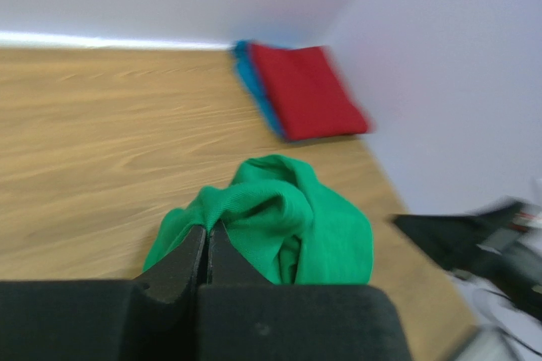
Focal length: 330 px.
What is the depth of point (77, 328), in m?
0.03
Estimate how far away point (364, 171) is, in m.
0.71
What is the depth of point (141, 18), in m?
0.57
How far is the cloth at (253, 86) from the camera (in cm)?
70.9
